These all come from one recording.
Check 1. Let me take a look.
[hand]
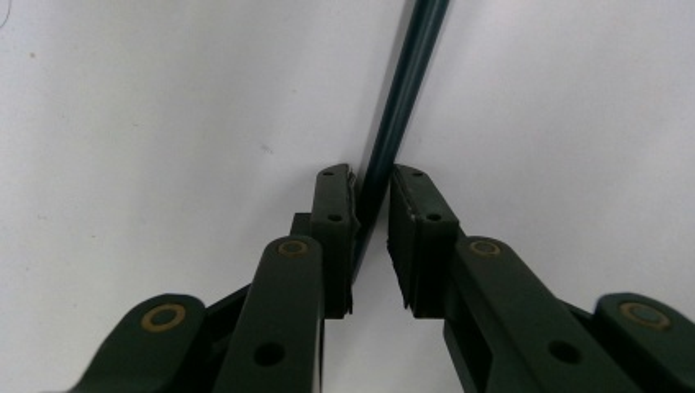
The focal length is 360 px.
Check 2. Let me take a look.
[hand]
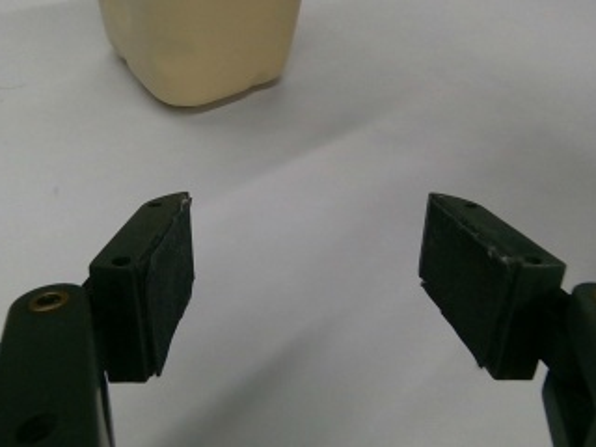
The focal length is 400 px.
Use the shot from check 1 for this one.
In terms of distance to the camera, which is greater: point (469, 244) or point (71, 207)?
Point (71, 207)
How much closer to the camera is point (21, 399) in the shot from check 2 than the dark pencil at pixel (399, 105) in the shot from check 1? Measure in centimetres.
4.5 cm
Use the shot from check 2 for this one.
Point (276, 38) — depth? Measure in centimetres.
20.1 cm
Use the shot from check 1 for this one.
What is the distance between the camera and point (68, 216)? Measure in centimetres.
10.6 cm
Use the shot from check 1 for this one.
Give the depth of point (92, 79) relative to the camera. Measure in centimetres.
9.5 cm
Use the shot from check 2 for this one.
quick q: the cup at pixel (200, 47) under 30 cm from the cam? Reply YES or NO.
YES
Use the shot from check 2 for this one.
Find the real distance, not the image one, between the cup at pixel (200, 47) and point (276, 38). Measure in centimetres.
4.4 cm
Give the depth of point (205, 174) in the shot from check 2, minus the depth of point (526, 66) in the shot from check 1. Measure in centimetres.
9.1 cm
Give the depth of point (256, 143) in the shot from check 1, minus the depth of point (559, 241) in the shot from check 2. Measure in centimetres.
-10.5 cm
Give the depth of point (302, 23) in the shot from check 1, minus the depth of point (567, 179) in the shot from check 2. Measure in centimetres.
-14.6 cm
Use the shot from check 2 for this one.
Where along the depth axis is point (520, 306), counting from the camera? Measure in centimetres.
7.6 cm
